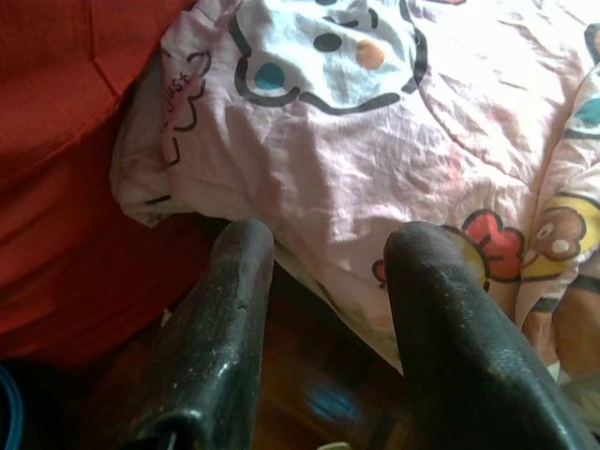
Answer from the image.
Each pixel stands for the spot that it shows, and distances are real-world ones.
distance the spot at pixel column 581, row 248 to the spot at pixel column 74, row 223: 47.2 centimetres.
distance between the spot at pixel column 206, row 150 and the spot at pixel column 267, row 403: 46.9 centimetres.
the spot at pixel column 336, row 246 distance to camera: 29.4 centimetres.
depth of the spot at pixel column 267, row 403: 62.6 centimetres.
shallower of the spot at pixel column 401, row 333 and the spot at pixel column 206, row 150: The spot at pixel column 401, row 333.
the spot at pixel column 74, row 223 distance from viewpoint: 42.5 centimetres.
